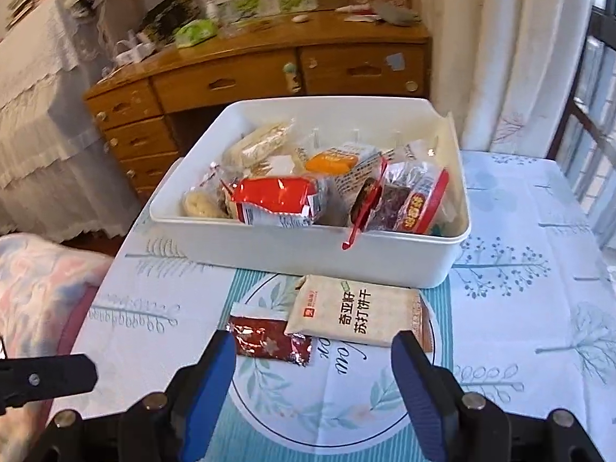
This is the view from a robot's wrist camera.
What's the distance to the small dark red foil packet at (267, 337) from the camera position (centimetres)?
29
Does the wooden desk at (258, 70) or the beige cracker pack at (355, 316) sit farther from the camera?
wooden desk
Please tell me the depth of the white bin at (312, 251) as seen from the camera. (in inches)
12
